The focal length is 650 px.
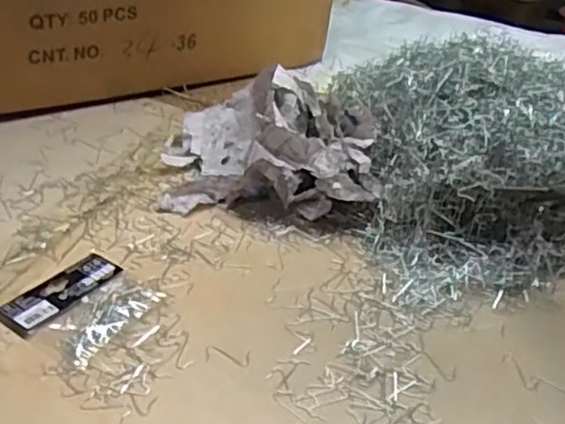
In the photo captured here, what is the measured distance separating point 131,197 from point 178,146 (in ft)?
0.307

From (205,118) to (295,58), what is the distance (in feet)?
0.786

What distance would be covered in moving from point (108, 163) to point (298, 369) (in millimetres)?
338

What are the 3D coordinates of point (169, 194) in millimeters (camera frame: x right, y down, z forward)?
(-113, -17, 651)

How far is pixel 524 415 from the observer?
472 millimetres

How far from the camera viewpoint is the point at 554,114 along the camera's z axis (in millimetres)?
571

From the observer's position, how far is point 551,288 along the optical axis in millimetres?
586

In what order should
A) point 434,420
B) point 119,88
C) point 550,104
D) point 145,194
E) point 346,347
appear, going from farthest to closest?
point 119,88, point 145,194, point 550,104, point 346,347, point 434,420

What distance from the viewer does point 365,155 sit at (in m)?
0.620

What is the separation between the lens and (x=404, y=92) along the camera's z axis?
24.48 inches

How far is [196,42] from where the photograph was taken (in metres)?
0.816

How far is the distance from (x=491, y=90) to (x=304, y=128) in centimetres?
17.6

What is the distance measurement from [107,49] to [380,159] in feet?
1.155

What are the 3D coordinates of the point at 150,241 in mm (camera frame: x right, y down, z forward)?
(-121, 27, 596)

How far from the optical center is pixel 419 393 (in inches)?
18.91

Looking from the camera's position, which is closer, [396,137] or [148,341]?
[148,341]

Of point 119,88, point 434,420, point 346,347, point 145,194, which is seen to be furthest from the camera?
point 119,88

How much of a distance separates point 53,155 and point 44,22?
0.465ft

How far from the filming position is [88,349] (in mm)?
481

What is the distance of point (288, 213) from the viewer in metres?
0.642

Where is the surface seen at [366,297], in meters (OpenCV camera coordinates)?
(0.072, 0.073, 0.558)

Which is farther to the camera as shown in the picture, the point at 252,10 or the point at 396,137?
the point at 252,10

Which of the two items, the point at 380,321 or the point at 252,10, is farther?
the point at 252,10
